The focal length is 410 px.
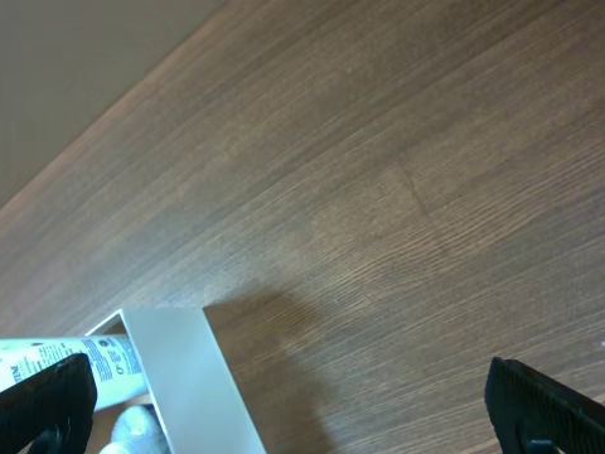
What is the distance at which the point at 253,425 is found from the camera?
0.368 m

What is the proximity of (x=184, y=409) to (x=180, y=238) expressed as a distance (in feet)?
0.601

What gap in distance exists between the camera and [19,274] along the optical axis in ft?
1.782

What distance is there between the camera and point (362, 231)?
35.8 centimetres

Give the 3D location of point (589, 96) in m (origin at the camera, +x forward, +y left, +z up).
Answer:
(0.305, -0.216, 0.098)

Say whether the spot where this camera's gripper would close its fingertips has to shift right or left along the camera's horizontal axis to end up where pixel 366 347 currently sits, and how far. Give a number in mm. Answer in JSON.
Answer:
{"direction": "right", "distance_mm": 53}

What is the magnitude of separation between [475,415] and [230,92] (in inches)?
15.05

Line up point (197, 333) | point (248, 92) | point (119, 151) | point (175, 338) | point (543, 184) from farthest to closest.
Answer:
point (119, 151) → point (248, 92) → point (197, 333) → point (175, 338) → point (543, 184)

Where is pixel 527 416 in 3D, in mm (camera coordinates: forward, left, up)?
(81, -45, -38)

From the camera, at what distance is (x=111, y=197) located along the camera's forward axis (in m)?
0.496

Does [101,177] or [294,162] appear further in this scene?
[101,177]

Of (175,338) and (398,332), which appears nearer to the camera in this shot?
(398,332)

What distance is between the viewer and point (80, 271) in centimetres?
49.6

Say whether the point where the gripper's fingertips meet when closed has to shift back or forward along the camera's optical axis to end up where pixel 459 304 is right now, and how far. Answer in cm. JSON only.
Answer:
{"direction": "forward", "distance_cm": 22.1}

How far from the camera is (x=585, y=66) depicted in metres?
0.309

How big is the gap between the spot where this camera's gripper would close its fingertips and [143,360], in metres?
0.254

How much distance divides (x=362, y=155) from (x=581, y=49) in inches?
7.32

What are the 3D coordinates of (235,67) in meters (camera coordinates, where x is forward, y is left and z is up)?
(0.451, 0.075, 0.177)

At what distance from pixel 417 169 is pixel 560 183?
10.5 centimetres

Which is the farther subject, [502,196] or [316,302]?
[316,302]

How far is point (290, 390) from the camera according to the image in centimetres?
36.0

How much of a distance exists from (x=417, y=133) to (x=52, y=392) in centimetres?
33.3

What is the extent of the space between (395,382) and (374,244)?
113mm

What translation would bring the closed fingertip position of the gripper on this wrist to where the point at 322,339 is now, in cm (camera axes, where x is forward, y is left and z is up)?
(26.1, -1.8, -6.3)

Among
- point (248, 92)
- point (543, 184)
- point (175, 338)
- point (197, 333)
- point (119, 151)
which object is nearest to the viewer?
point (543, 184)

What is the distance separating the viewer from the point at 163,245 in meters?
0.448

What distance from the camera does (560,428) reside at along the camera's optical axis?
0.072 metres
